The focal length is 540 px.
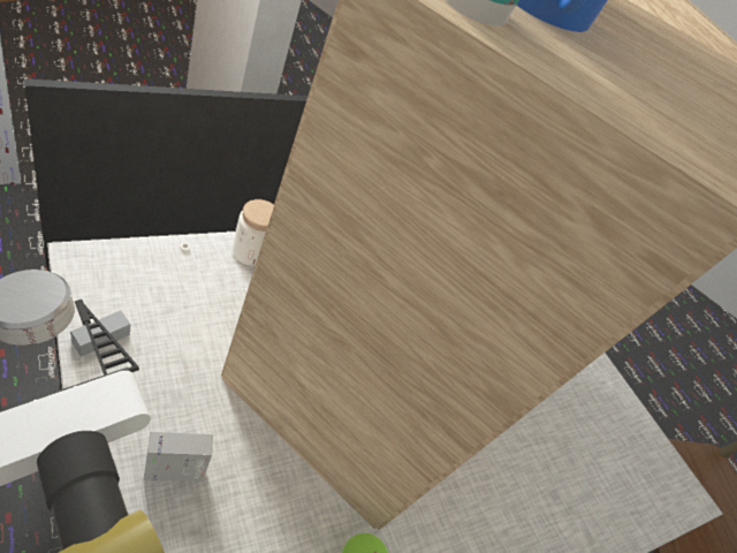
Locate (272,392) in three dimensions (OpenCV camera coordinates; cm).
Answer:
(-13.4, 16.1, 74.6)

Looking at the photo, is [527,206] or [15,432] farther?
[15,432]

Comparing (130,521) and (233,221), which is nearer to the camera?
(130,521)

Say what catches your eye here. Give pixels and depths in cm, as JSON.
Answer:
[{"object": "box", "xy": [177, 456], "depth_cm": 64.0}, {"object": "jar", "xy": [251, 230], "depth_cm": 91.4}, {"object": "can", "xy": [28, 307], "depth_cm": 53.2}, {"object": "block", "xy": [112, 323], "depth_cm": 77.5}]

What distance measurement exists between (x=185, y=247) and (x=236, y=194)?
345 millimetres

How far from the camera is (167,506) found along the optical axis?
0.677 metres

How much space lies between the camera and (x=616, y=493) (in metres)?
0.954

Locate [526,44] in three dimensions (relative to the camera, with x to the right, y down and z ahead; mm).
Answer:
(111, -165, 395)

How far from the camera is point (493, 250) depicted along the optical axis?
440mm

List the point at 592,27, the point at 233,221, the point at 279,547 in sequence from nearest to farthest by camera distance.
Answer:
the point at 592,27 → the point at 279,547 → the point at 233,221

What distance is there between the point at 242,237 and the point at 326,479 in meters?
0.424

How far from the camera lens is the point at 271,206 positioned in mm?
943

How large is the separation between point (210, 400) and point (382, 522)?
0.300m

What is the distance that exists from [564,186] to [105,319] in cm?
66.6

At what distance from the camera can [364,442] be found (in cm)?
67.3

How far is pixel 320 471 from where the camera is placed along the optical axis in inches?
30.38

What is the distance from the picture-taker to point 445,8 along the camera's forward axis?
387 millimetres

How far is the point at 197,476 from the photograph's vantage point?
69.6 cm
